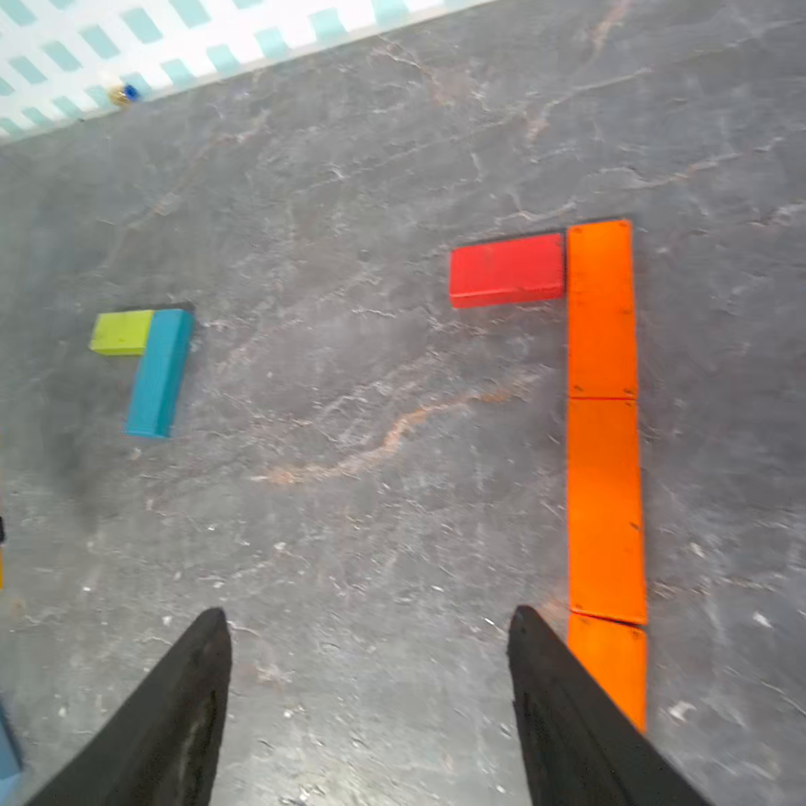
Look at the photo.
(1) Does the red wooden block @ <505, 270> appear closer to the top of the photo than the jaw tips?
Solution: Yes
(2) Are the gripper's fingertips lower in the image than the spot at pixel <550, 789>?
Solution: No
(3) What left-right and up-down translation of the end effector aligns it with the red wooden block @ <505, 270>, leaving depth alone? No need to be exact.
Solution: Right 0.07 m / up 0.03 m
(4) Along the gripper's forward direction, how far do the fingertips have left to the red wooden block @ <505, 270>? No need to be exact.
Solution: 0.19 m
